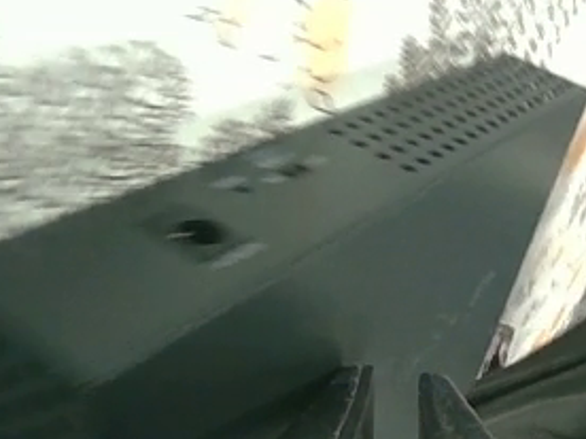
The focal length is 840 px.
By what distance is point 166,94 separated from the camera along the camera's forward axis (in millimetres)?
114

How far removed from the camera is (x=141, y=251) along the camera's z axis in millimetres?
106

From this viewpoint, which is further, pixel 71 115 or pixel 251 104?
pixel 251 104

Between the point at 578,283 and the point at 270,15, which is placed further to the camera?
the point at 578,283

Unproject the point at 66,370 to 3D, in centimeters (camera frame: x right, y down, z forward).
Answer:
(-2.3, 1.6, 8.7)

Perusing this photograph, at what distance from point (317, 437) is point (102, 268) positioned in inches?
1.30

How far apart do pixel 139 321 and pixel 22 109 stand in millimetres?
26

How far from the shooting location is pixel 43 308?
3.68 inches

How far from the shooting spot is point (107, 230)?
0.355 ft

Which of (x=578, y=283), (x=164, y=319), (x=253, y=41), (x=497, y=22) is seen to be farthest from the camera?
(x=578, y=283)

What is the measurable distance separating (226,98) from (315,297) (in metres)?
0.03

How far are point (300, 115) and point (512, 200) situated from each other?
63 millimetres

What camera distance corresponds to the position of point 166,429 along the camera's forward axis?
0.10m

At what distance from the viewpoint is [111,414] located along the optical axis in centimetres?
9.2

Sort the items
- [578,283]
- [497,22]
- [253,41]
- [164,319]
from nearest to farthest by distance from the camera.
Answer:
[164,319], [253,41], [497,22], [578,283]

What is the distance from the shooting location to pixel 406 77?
0.17 m

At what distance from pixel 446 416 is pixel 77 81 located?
0.06m

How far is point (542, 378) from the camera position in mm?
292

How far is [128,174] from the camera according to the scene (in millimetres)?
116

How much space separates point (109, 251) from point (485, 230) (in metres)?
0.10

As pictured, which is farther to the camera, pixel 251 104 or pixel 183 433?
pixel 251 104

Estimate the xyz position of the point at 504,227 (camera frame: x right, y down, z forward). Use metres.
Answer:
(0.049, 0.002, 0.189)

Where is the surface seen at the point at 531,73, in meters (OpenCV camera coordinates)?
(0.058, -0.036, 0.201)
